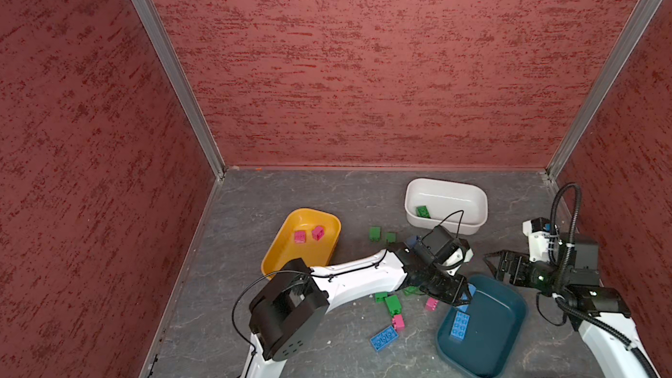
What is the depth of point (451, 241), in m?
0.69
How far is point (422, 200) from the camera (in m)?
1.16
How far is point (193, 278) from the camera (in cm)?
97.5
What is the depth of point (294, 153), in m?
1.23
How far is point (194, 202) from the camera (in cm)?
111.6
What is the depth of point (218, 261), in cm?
101.3
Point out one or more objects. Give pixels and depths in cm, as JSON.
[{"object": "green brick", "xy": [394, 308], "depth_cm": 88.8}]
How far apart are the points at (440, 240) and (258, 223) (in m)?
0.64
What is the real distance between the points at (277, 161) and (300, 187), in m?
0.16
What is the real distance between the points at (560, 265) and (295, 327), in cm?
48.2
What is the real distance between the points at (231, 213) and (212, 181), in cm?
22.1
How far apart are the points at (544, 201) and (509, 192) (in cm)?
11.8
